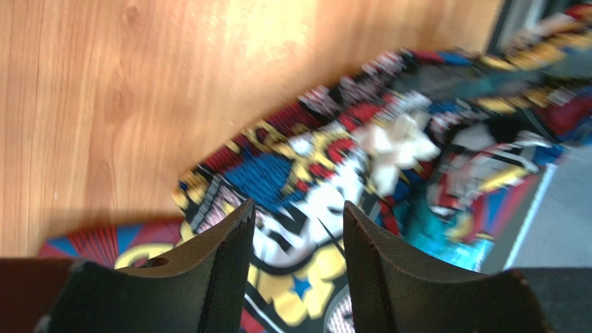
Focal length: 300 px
Would you be wrong to say the white drawstring at (399, 142) is in neither the centre nor the right of the picture? Answer: yes
If someone accidentally deleted half the image and the white drawstring at (399, 142) vanished, which half went, left or right? Answer: right
